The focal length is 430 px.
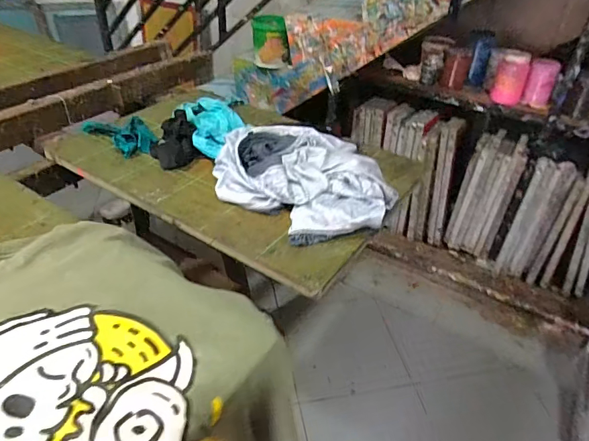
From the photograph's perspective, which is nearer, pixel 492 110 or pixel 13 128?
pixel 13 128

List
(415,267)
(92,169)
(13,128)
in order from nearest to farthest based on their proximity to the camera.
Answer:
(92,169) < (13,128) < (415,267)

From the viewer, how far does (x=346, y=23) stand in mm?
1606

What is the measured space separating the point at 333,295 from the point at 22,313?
1193mm

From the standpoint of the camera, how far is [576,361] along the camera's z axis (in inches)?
66.70

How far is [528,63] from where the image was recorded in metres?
1.584

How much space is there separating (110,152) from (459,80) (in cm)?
144.5

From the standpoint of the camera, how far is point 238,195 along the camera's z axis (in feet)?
2.230

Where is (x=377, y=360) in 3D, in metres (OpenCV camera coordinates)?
(0.300, 0.507, 1.546)

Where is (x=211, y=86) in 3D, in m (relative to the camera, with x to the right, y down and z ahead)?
(-0.428, -0.695, 2.204)

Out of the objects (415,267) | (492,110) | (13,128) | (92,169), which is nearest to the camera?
(92,169)

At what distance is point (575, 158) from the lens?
4.961ft

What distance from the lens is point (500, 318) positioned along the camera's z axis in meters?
1.833

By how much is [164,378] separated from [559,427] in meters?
1.482

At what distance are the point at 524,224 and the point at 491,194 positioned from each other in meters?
0.173

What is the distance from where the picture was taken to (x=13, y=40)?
4.869 ft

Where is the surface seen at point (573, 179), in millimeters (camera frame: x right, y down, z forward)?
(1007, -149, 1538)

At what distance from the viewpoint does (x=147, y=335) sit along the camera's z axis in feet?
1.557

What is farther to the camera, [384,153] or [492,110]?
[492,110]

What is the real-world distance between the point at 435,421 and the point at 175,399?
4.246 ft

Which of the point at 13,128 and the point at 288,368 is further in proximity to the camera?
the point at 288,368

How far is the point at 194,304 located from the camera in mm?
499

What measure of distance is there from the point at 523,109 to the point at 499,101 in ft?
0.307
